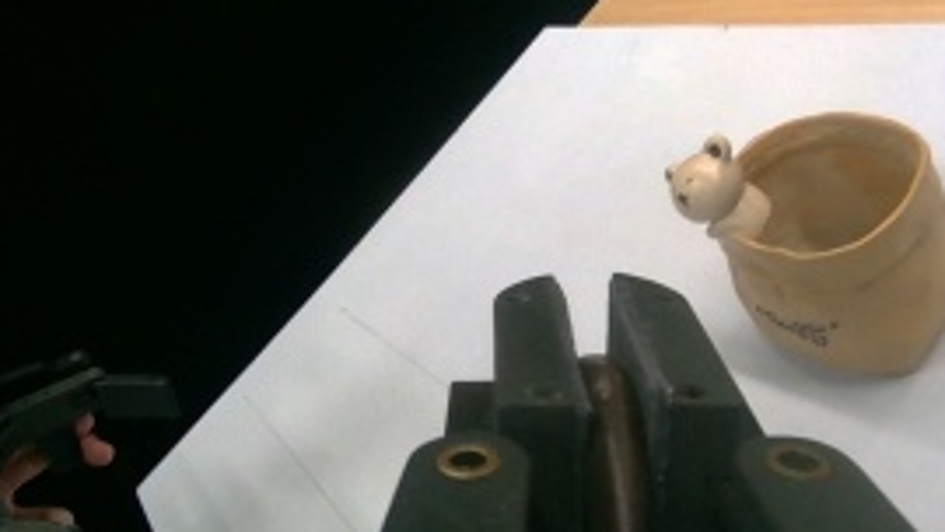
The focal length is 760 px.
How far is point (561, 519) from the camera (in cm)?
7.9
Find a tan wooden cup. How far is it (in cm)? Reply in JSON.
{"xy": [852, 271], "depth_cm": 24.8}
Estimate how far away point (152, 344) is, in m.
1.167
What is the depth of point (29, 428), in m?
0.380
